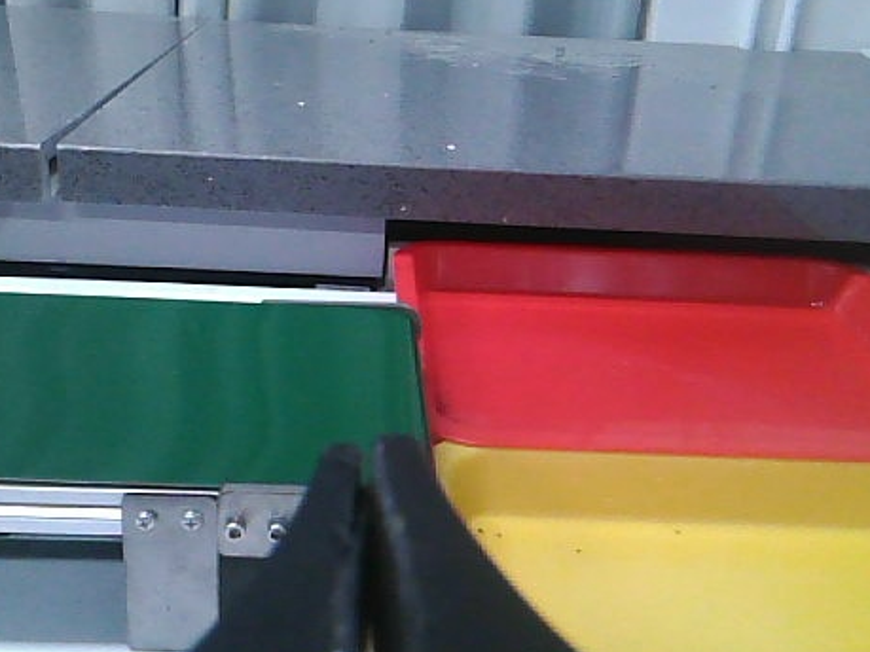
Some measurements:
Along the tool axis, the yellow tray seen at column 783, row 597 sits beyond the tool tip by 0.213 m.
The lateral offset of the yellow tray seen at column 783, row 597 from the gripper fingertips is 0.166 m right.
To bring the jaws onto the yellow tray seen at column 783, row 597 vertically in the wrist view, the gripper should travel 0.192 m down.
